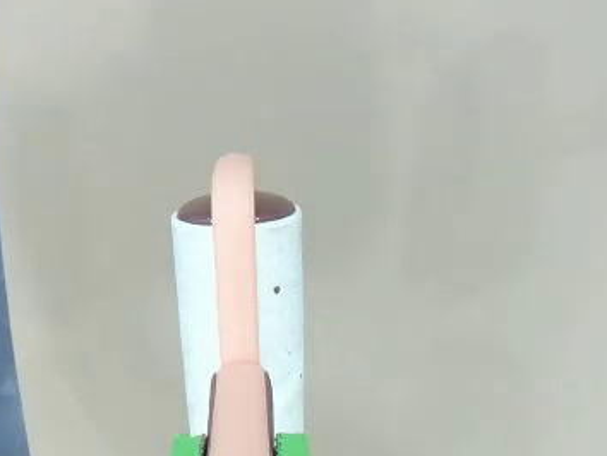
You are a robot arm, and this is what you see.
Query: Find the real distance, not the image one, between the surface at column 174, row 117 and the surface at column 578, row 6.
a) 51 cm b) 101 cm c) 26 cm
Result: c) 26 cm
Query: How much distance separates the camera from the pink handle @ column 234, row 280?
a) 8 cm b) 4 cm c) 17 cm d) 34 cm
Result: c) 17 cm
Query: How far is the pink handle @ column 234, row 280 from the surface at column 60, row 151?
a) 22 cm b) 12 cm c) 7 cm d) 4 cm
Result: a) 22 cm
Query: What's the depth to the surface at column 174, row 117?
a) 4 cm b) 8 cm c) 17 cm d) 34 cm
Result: d) 34 cm
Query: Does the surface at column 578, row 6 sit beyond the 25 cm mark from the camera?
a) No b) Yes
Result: b) Yes
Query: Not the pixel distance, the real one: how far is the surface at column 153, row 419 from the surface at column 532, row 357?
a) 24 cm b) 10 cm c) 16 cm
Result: a) 24 cm
